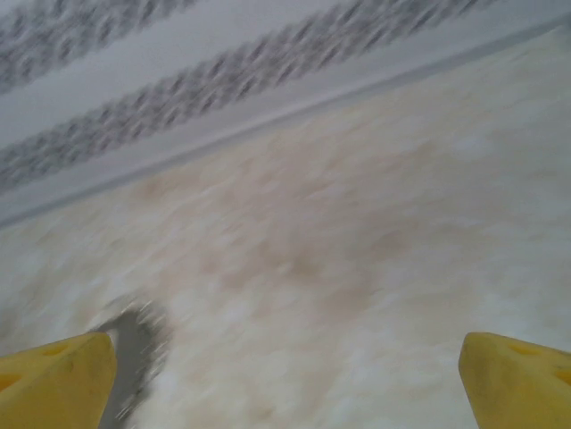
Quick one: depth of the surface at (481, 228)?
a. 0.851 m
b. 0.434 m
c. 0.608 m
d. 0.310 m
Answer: d
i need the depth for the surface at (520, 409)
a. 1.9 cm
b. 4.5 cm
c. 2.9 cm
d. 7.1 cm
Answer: d
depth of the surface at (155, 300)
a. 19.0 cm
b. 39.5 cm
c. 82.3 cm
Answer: b
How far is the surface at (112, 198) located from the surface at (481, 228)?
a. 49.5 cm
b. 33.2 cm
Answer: a
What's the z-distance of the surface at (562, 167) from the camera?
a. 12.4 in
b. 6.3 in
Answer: a
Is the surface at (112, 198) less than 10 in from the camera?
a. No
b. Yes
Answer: a
